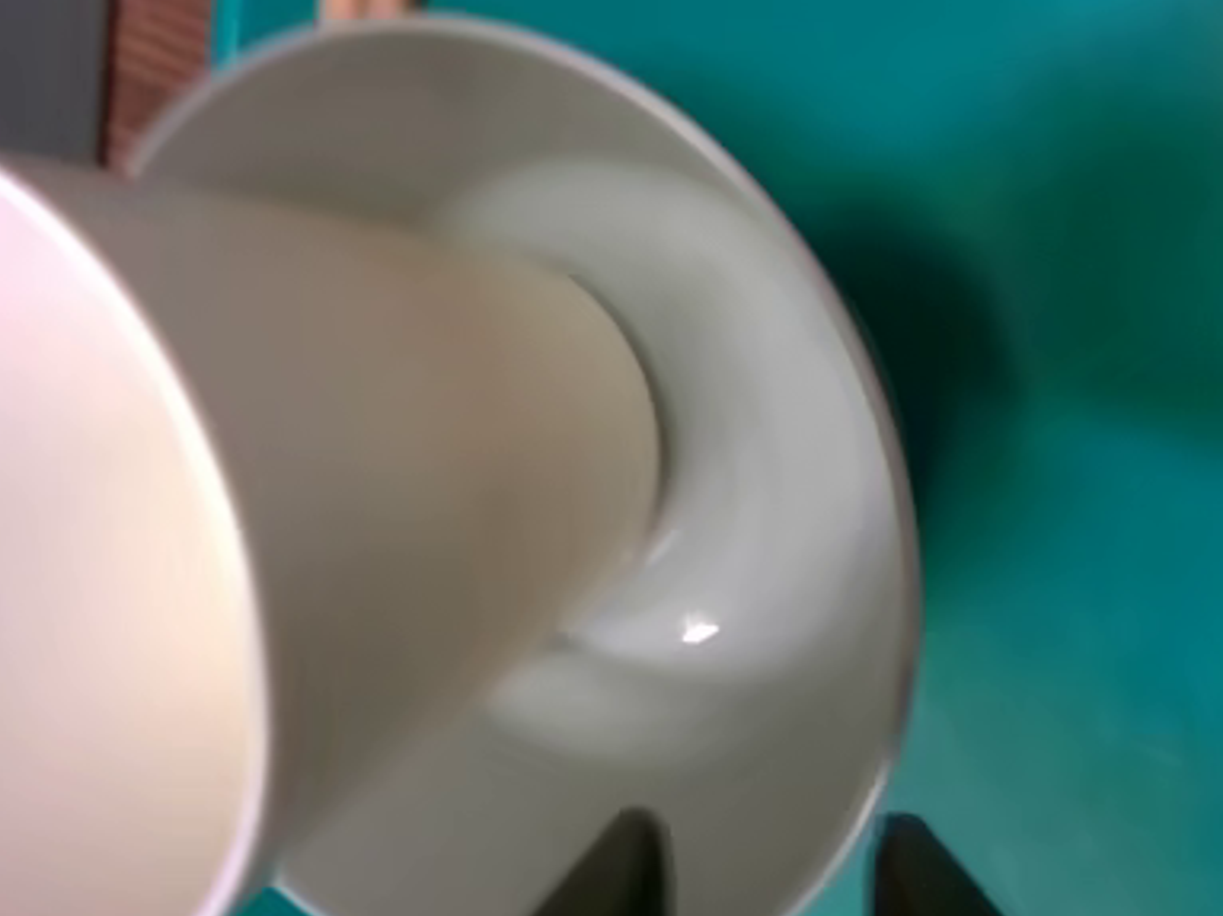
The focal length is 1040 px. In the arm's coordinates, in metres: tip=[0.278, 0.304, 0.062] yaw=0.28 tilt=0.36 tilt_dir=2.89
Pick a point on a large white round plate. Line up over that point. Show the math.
Large white round plate: at (713, 703)
Going straight down, the gripper lands at: (851, 709)
Offset right in the picture: about -0.025 m
Offset up in the picture: about -0.012 m
Picture right, in the arm's axes = (cos(yaw), sin(yaw)) = (cos(0.28), sin(0.28)) = (0.961, 0.276)
Picture up, in the arm's axes = (-sin(yaw), cos(yaw)) = (-0.276, 0.961)
Move = offset right * picture right + offset up * picture up = -0.025 * (0.961, 0.276) + (-0.012) * (-0.276, 0.961) = (-0.021, -0.018) m
New position = tip + move = (0.278, 0.304) + (-0.021, -0.018) = (0.257, 0.286) m
Distance to move = sqrt((-0.021)^2 + (-0.018)^2) = 0.028 m
Already lined up (within 0.02 m)? 0.028 >= 0.02, so no
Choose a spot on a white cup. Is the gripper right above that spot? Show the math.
White cup: at (209, 448)
Going straight down, the gripper lands at: (851, 709)
Offset right in the picture: about -0.034 m
Offset up in the picture: about 0.042 m
Picture right, in the arm's axes = (cos(yaw), sin(yaw)) = (cos(0.28), sin(0.28)) = (0.961, 0.276)
Picture up, in the arm's axes = (-sin(yaw), cos(yaw)) = (-0.276, 0.961)
Move = offset right * picture right + offset up * picture up = -0.034 * (0.961, 0.276) + 0.042 * (-0.276, 0.961) = (-0.044, 0.031) m
New position = tip + move = (0.278, 0.304) + (-0.044, 0.031) = (0.234, 0.335) m
Distance to move = sqrt((-0.044)^2 + 0.031^2) = 0.054 m
Lined up (within 0.02 m)? 0.054 >= 0.02, so no
